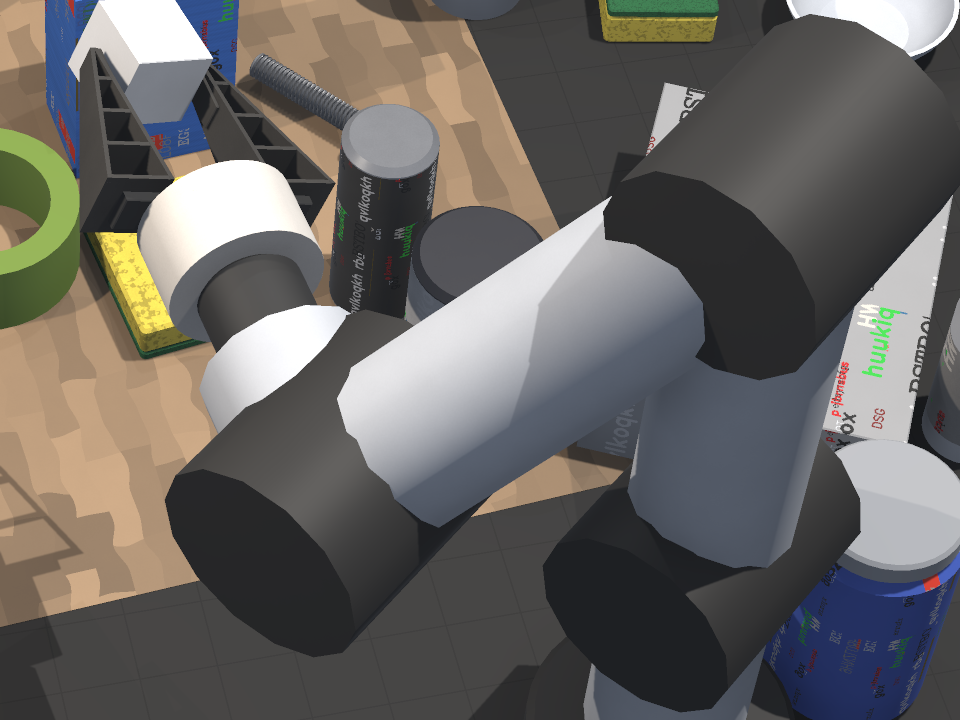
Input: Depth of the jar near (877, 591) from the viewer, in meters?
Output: The camera is 1.8 meters from the jar near (877, 591).
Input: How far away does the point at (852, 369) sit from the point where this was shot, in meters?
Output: That's 1.9 meters.
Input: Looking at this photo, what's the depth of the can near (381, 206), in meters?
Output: Looks like 1.9 meters.
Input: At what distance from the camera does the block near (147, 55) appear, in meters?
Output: That's 1.7 meters.
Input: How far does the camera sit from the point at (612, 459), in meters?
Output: Roughly 2.0 meters from the viewpoint.
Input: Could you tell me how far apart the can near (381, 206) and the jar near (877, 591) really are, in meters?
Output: About 0.4 meters apart.
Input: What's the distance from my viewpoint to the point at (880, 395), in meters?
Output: About 1.9 meters.
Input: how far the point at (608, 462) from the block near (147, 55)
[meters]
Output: Roughly 0.4 meters in a straight line.
